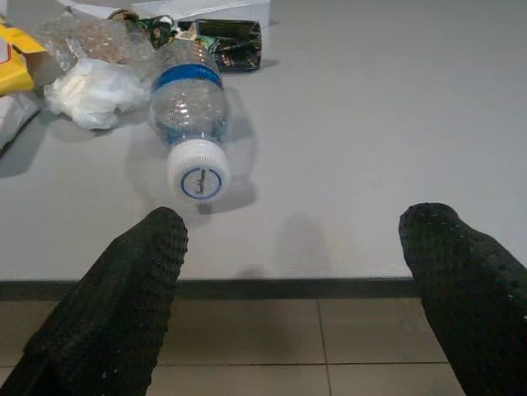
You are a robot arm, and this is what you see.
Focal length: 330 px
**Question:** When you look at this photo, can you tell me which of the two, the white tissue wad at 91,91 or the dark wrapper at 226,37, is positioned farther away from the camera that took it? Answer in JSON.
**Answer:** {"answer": "dark wrapper"}

